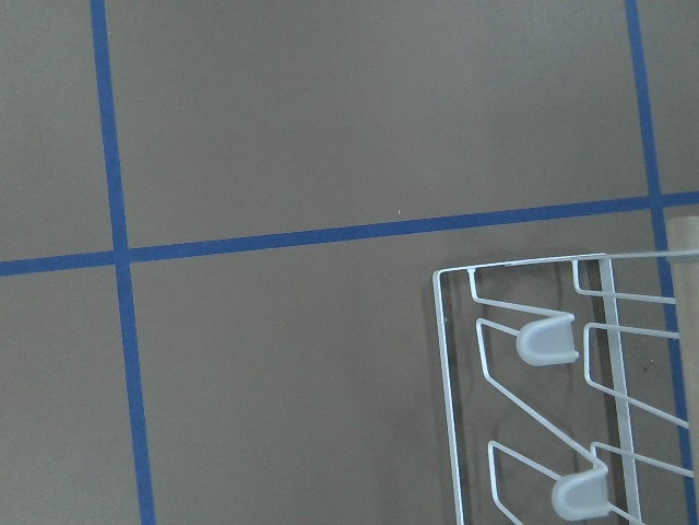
[request] Camera distance of pixel 378,323? Give it in millimetres.
[reply] The estimated depth of pixel 378,323 from the camera is 375 mm.
[request] How far is pixel 460,241 to pixel 378,323? Give it in millimetres.
[reply] Measured in 3D, the distance from pixel 460,241 to pixel 378,323 is 87 mm.
[request] What depth would a depth sensor at the camera report for pixel 344,399? Give it in millimetres.
[reply] In this image, the depth of pixel 344,399 is roughly 372 mm.
[request] Measure pixel 296,185 to pixel 68,349, straight line. Give it in millimetres.
[reply] The distance of pixel 296,185 from pixel 68,349 is about 201 mm.
[request] How far into the scene is pixel 264,49, counting from the camera? Give it in millimetres.
[reply] The depth of pixel 264,49 is 377 mm.
